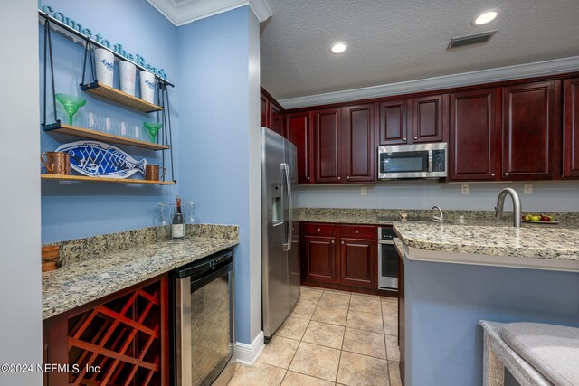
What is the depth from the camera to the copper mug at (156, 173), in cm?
160.7
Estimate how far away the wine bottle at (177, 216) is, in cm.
170.9
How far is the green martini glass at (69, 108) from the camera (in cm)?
116.7
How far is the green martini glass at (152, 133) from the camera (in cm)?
161.8
